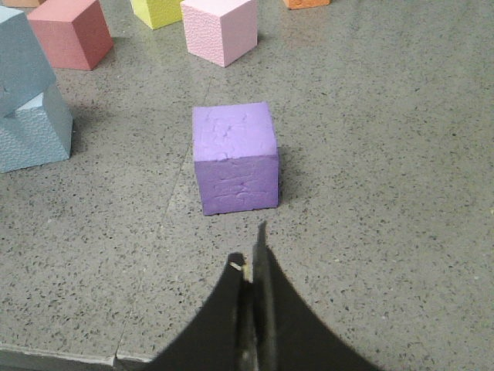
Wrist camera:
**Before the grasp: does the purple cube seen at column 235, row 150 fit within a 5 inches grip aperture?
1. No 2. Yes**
2. Yes

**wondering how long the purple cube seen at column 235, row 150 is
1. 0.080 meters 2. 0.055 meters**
1. 0.080 meters

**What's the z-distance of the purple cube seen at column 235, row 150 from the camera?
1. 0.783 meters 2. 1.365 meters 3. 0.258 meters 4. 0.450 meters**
3. 0.258 meters

